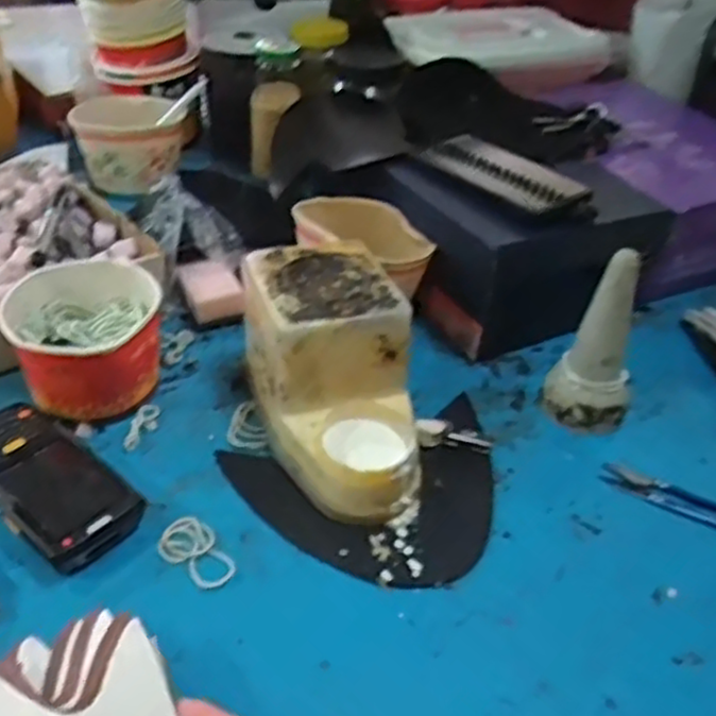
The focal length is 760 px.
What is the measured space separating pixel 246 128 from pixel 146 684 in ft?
2.354

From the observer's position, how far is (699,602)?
505 mm

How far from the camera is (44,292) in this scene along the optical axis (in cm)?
61.0

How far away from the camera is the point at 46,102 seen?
100.3 cm

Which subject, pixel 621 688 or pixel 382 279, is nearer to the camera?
pixel 621 688

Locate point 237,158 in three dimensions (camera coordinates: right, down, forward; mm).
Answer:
(-153, -253, 959)

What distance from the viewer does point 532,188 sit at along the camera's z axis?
25.44 inches

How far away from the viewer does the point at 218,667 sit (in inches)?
17.15

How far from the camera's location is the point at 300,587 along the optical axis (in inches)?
18.96

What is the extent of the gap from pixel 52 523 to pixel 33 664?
88 mm

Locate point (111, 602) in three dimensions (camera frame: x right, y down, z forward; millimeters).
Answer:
(-149, 148, 463)

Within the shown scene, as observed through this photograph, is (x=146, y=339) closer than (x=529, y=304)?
Yes

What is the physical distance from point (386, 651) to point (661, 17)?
0.818m

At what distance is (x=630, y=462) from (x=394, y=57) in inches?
22.47

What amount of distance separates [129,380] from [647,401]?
434 millimetres

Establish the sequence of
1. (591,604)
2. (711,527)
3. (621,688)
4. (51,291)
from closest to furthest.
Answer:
(621,688) < (591,604) < (711,527) < (51,291)

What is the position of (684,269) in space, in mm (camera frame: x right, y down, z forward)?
(341, -93, 792)

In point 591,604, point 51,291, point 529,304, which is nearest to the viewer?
point 591,604

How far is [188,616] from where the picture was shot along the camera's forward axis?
1.503ft

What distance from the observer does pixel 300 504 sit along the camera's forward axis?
0.539 meters

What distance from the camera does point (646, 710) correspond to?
44.0 cm

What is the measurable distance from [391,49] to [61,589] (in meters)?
0.714

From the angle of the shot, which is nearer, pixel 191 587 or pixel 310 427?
pixel 191 587
